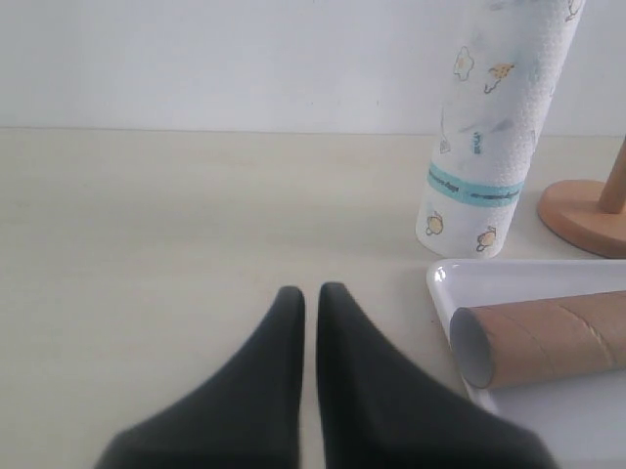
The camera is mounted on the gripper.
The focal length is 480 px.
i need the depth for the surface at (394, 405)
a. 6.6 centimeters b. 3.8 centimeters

a. 6.6 centimeters

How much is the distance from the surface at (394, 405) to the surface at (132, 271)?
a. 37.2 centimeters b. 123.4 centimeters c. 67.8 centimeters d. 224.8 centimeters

a. 37.2 centimeters

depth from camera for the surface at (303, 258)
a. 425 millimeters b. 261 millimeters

a. 425 millimeters

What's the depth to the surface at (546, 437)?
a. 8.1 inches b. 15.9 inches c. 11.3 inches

c. 11.3 inches

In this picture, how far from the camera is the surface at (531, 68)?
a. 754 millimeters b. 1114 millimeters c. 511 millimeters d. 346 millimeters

d. 346 millimeters

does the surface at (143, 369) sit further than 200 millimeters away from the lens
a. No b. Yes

b. Yes

